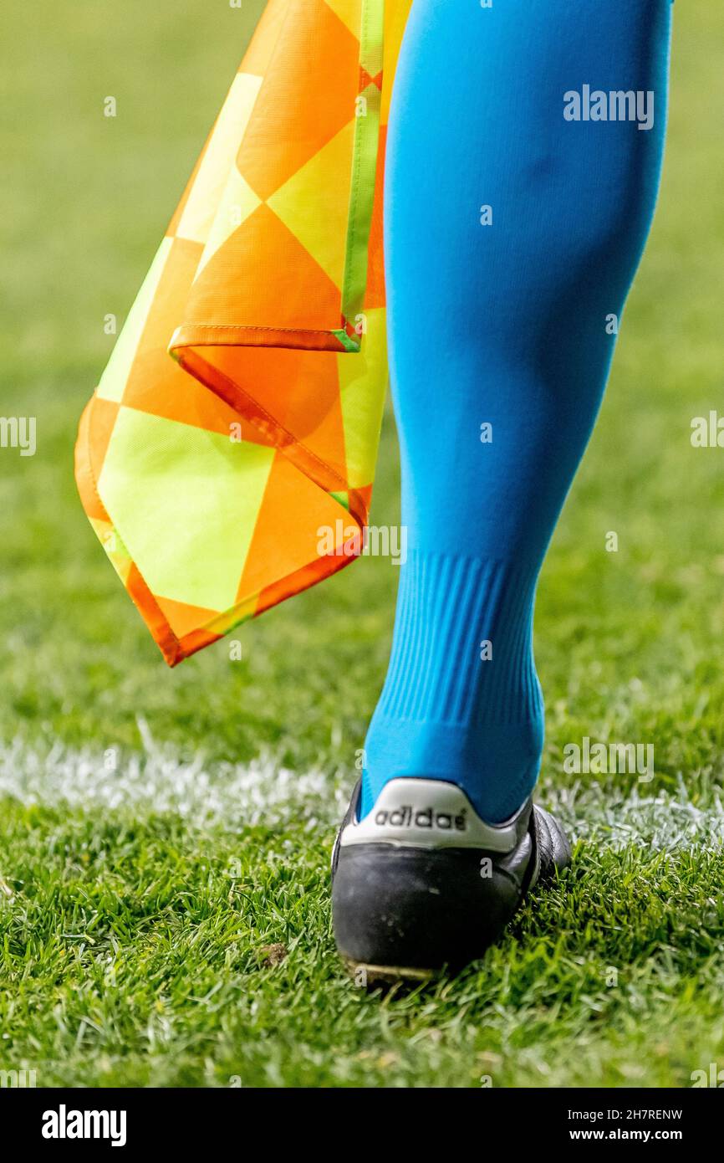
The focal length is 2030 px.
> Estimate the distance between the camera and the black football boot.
1.026 metres
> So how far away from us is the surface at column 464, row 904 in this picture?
1.029 metres
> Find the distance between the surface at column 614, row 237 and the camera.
1.030 metres
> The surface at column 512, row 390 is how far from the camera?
1.034 metres
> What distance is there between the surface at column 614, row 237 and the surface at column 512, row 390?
0.093 metres
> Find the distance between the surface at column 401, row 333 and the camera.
1.060 metres
